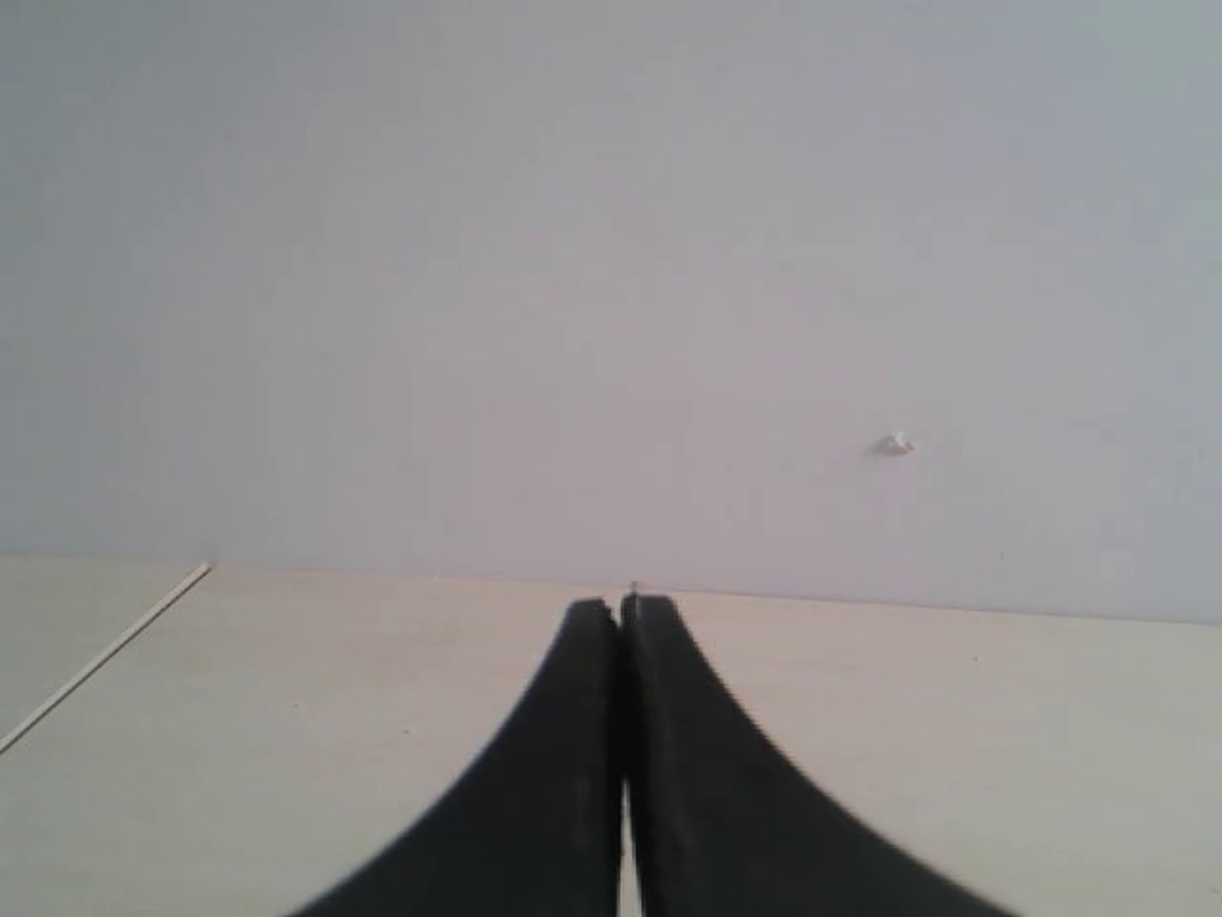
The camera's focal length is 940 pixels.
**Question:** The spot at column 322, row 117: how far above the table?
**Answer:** 13.6 inches.

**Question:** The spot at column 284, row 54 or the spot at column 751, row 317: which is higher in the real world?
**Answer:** The spot at column 284, row 54.

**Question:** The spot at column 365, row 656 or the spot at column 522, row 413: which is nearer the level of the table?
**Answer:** The spot at column 365, row 656.

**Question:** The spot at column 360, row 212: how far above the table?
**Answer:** 11.2 inches.

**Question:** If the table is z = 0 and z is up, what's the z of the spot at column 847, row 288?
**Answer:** 9.4 inches.

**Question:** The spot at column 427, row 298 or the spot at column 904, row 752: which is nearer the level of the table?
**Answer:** The spot at column 904, row 752.

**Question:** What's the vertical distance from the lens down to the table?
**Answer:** 12.4 inches.

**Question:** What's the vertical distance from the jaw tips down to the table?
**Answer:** 10.0 inches.

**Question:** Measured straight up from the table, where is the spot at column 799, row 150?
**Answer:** 12.9 inches.

